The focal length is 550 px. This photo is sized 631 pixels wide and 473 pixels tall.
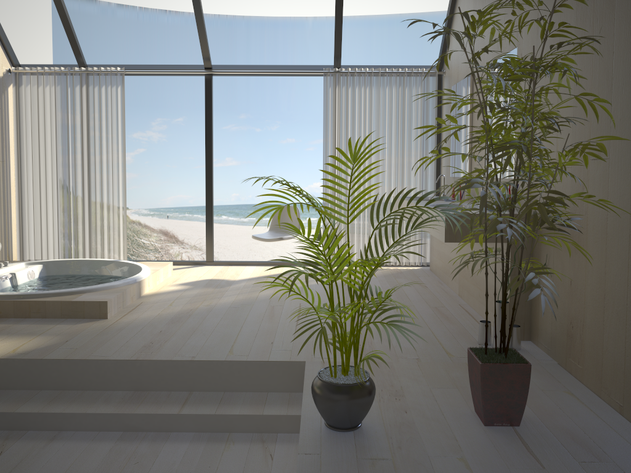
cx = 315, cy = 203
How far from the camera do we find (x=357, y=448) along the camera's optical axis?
79.4 inches

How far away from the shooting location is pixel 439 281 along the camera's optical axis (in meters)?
5.13

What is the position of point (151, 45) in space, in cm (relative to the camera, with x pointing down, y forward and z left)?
(-440, 1518, 457)

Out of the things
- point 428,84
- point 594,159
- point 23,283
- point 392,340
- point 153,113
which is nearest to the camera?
point 594,159

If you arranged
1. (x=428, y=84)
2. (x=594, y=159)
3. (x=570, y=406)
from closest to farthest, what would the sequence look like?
1. (x=570, y=406)
2. (x=594, y=159)
3. (x=428, y=84)

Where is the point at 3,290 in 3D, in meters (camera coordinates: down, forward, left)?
(0.72, 4.55, 2.60)

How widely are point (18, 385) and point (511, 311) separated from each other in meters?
2.84

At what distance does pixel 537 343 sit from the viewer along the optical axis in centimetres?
321

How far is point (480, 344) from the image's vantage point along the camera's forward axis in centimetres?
323

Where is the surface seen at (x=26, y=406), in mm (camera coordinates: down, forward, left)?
(1024, 2758, 1463)

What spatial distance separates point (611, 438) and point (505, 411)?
39 centimetres

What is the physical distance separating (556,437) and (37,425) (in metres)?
2.38

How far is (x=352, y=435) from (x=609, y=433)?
3.32ft

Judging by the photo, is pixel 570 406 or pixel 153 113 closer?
pixel 570 406

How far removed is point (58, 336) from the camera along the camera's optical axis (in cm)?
336

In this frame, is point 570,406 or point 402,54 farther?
point 402,54

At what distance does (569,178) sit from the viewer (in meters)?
2.81

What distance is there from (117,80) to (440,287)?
386cm

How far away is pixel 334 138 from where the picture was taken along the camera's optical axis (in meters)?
5.73

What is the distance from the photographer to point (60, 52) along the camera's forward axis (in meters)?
13.9

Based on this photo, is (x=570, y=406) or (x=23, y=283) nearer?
(x=570, y=406)

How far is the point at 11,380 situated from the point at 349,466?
6.77ft

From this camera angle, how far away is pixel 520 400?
7.11 ft
